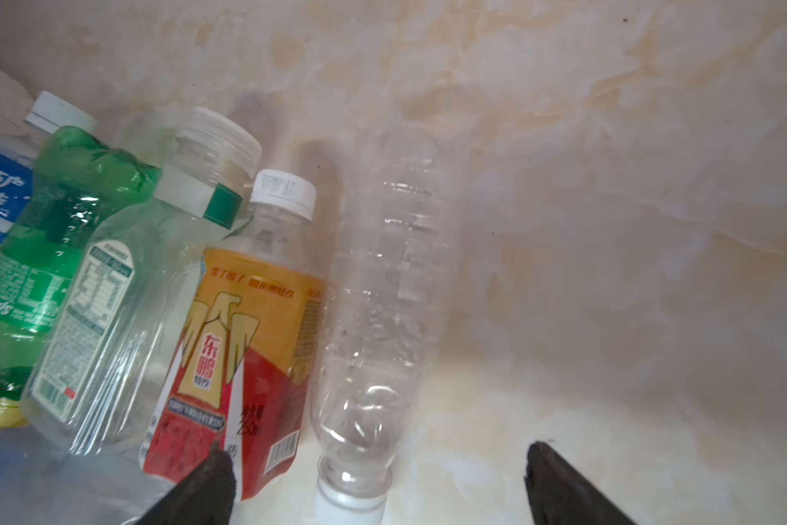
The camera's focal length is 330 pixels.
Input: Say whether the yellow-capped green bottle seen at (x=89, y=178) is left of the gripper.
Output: Yes.
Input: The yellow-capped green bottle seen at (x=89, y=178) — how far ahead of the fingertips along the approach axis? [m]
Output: 0.119 m.
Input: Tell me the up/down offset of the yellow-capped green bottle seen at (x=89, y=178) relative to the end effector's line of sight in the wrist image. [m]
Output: Up by 0.052 m.
